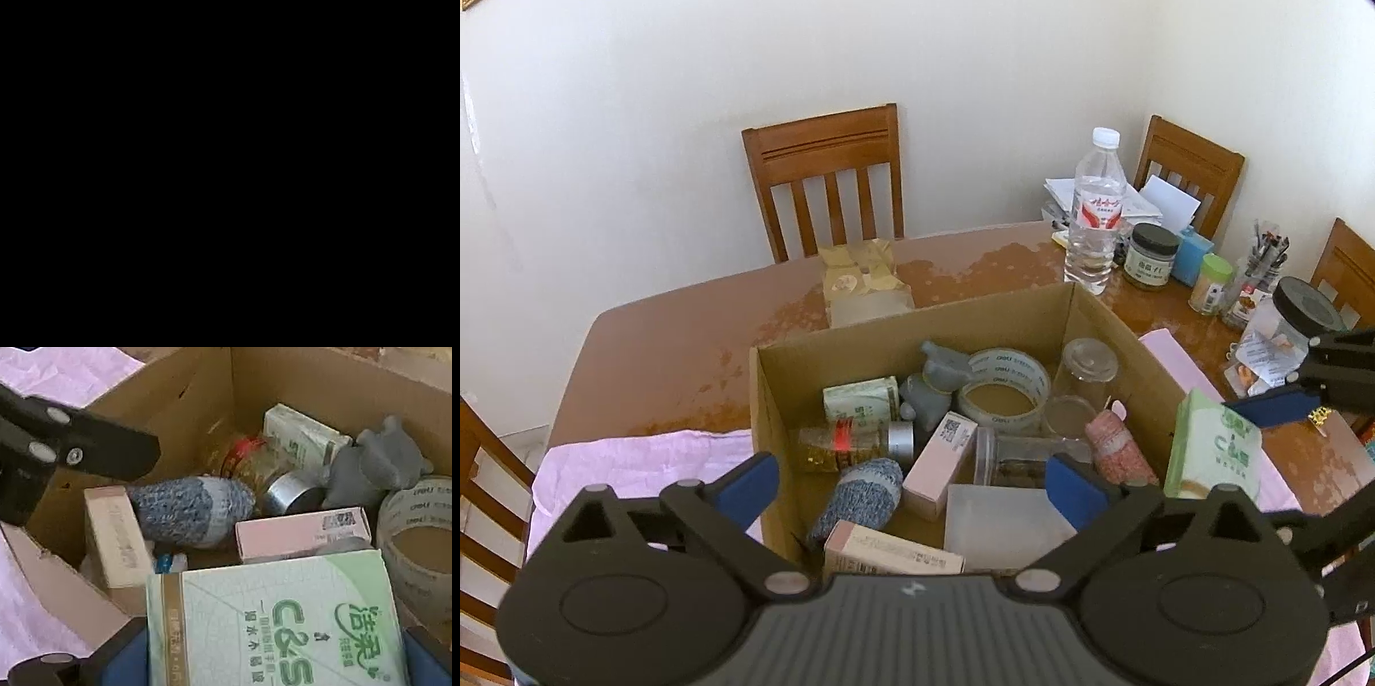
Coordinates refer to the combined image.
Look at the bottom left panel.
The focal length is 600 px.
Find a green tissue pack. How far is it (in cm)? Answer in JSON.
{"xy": [281, 656], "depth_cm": 12.5}
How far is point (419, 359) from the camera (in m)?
0.473
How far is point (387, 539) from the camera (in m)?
0.344
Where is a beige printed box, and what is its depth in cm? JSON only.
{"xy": [116, 536], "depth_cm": 30.3}
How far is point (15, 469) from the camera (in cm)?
13.3
